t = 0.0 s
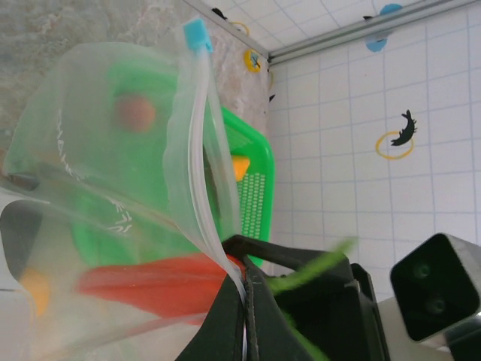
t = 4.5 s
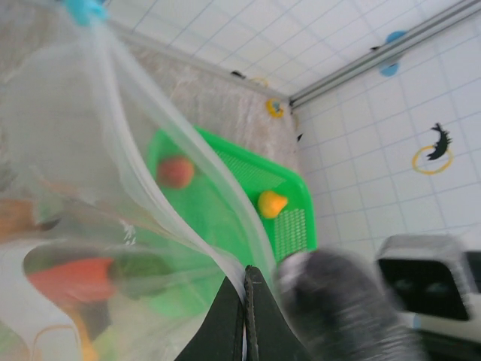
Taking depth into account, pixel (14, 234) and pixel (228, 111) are 47.0 cm apart.
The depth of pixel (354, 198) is 79.5 cm.
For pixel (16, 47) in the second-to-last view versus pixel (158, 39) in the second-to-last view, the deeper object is pixel (158, 39) in the second-to-last view.
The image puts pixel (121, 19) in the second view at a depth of 52.7 cm.
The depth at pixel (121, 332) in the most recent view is 32.3 cm.
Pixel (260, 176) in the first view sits 60.0 cm from the camera.
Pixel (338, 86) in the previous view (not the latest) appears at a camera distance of 76.7 cm.
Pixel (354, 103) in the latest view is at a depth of 80.6 cm.
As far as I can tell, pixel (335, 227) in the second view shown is 83.0 cm from the camera.
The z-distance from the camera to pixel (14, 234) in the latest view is 29.8 cm.
